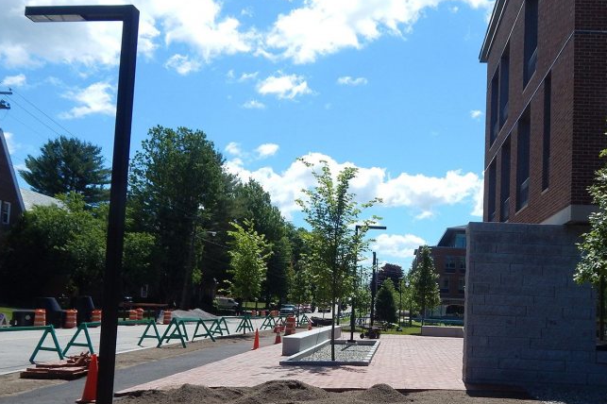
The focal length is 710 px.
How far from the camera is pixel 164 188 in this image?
2516 inches

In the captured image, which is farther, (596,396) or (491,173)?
(491,173)

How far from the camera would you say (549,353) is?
41.3ft

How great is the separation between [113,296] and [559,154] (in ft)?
30.2

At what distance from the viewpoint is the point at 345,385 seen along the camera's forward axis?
40.1 feet

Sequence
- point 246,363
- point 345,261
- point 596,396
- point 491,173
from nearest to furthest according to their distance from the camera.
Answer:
point 596,396
point 246,363
point 345,261
point 491,173

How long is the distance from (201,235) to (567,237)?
53939 millimetres

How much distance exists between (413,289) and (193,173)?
25.5 m

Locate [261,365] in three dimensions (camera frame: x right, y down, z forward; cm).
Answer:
(-99, 381, 1645)

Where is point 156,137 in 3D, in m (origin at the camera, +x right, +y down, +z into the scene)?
(-13.65, -5.99, 66.23)

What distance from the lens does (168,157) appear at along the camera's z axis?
65098 millimetres

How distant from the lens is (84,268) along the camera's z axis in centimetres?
5119

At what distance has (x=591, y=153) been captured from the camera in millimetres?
12331

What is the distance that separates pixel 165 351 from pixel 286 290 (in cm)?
5498

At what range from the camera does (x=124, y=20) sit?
25.7ft

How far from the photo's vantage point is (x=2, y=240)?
49964 millimetres

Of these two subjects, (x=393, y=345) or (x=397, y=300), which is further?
(x=397, y=300)

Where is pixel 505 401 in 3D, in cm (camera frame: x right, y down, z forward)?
(302, 298, 1042)

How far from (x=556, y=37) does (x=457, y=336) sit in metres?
22.1

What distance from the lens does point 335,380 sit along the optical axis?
513 inches

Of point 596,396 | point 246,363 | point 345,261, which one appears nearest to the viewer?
point 596,396

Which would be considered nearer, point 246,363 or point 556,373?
point 556,373

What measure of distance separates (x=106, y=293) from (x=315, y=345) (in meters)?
15.1
